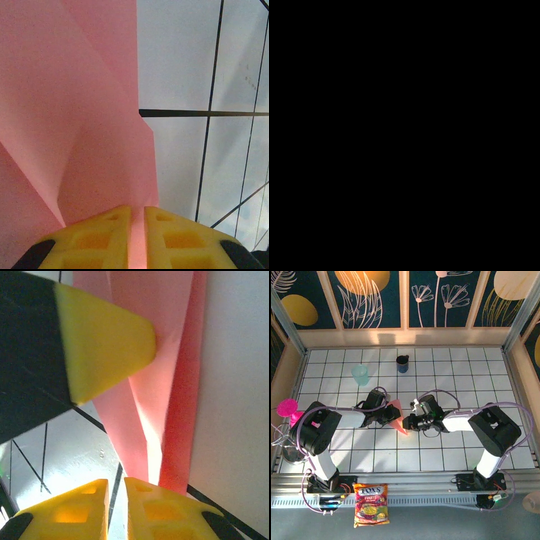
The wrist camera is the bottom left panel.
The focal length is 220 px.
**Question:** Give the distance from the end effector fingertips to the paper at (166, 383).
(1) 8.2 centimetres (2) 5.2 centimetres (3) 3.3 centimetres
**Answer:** (2) 5.2 centimetres

